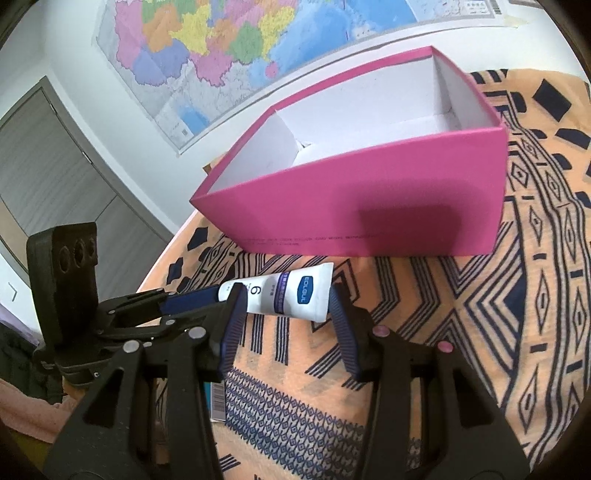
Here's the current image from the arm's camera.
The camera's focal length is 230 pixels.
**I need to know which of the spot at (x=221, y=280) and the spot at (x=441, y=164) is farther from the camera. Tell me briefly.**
The spot at (x=221, y=280) is the more distant one.

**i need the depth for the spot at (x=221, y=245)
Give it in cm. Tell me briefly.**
Roughly 35.0 cm.

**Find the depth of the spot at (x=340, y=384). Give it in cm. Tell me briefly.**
Its depth is about 12.8 cm.

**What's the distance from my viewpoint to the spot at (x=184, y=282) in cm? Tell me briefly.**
Roughly 34.3 cm.

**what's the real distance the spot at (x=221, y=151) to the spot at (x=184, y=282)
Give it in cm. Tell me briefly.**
Somewhere around 40.9 cm.

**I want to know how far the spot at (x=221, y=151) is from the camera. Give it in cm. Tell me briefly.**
The depth is 60.6 cm.

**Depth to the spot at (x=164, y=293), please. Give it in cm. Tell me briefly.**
That's 17.8 cm.

